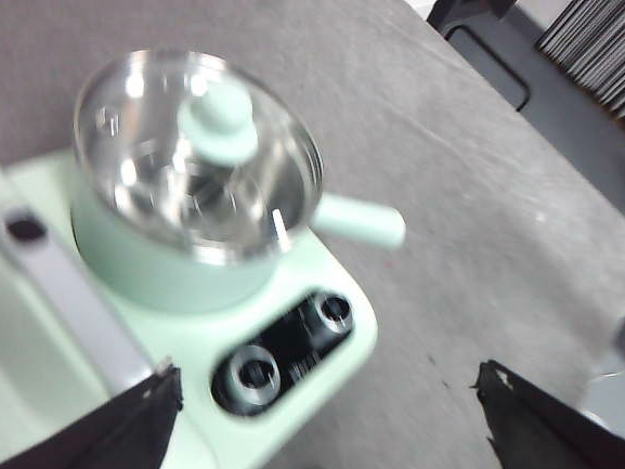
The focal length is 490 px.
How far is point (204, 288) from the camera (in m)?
0.313
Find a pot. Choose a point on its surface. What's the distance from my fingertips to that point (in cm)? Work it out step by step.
Where the fingertips would meet: pixel (334, 378), depth ~ 12.3 cm
Pot: pixel (204, 152), depth ~ 29.1 cm
Forward = object depth - fingertip depth = 29.1 - 12.3 = 16.8 cm
Right of the fingertips ~ -7.6 cm
Down from the fingertips ~ -9.4 cm
Distance = sqrt(forward**2 + right**2 + down**2) = sqrt(16.8**2 + (-7.6)**2 + (-9.4)**2) = 20.7 cm
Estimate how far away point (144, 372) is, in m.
0.250
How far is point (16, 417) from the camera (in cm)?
24.8
